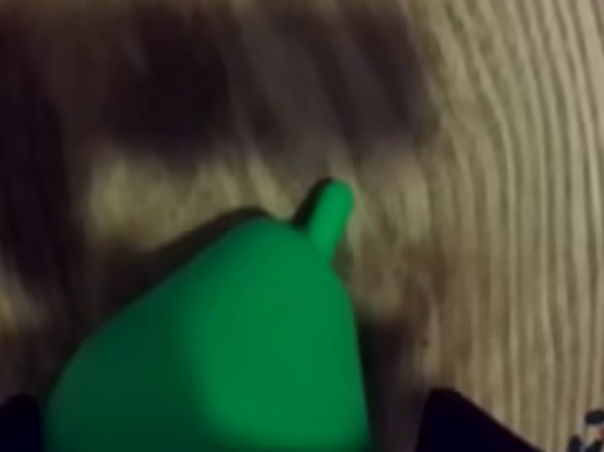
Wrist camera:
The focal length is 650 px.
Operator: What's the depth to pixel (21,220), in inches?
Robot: 5.9 inches
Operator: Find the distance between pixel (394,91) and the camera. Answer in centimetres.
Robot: 15.6 centimetres
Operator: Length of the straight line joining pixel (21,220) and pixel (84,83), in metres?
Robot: 0.038 metres
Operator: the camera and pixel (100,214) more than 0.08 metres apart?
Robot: Yes
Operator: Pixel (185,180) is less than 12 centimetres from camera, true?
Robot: No
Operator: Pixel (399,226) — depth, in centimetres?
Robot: 16.4 centimetres
